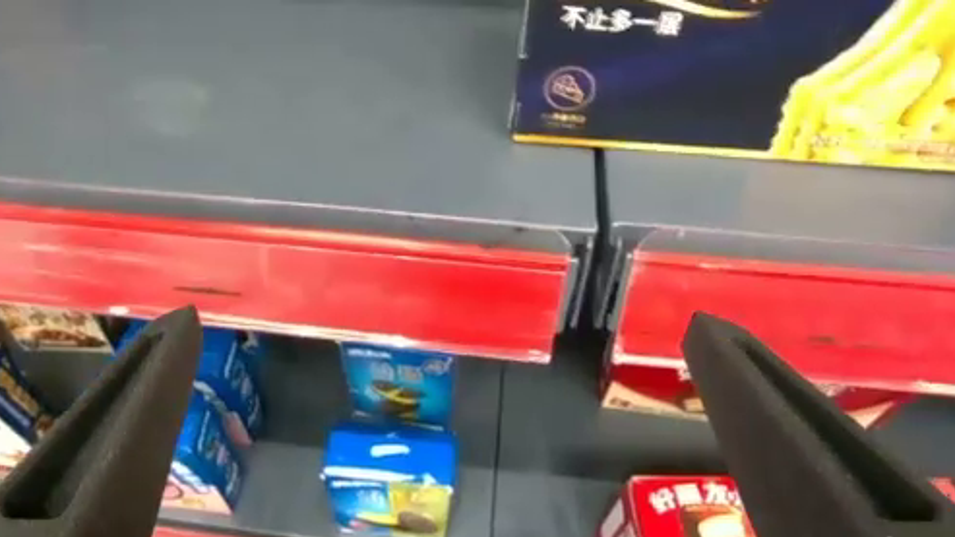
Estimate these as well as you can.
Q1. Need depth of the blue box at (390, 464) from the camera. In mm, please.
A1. 476

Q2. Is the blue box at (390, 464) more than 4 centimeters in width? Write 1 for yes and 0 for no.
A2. 1

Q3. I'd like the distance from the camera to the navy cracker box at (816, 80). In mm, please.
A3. 195

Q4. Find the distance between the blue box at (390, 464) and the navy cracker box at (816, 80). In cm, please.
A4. 35.6

